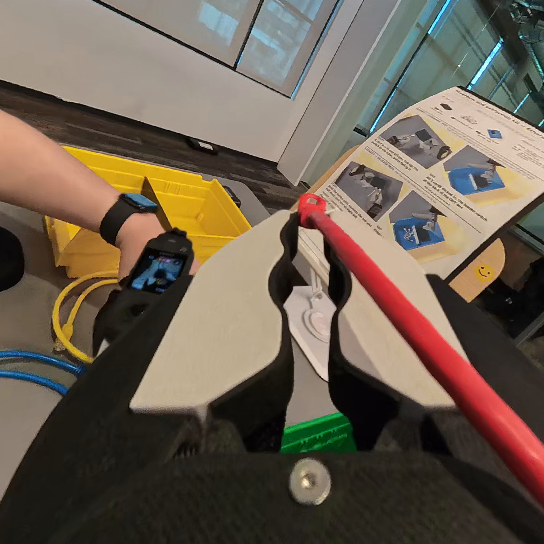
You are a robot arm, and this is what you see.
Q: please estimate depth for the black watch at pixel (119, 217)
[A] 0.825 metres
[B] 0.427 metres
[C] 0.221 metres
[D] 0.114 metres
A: B
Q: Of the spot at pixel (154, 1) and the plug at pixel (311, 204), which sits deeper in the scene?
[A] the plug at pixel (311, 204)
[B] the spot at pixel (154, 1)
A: B
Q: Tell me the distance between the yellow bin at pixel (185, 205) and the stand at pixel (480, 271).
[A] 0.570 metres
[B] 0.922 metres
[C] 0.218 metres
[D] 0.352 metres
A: A
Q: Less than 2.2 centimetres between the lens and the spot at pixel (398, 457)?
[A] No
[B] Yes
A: A
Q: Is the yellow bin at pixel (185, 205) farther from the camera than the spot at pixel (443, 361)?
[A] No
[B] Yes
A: B
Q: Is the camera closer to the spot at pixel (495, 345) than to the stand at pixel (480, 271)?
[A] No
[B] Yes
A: B
